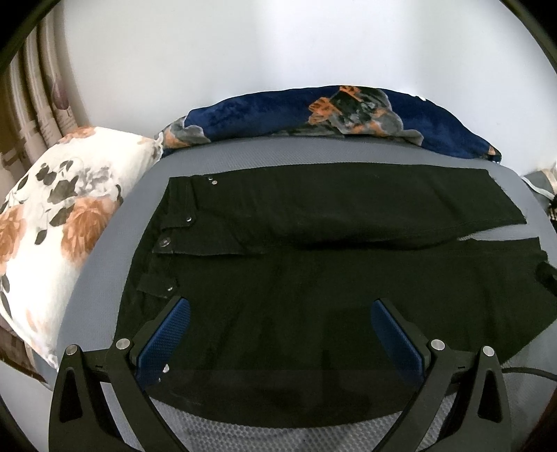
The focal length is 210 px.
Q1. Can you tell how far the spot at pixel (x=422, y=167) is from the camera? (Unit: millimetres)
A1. 361 mm

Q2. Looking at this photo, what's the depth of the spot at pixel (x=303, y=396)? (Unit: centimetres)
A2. 14.9 cm

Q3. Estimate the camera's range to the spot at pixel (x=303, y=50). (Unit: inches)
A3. 14.8 in

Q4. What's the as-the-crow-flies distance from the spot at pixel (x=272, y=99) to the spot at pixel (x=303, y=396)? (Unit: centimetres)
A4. 51.8 cm

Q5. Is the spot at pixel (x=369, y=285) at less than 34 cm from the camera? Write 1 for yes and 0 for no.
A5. 1

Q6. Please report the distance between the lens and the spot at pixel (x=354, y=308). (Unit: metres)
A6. 0.208 m

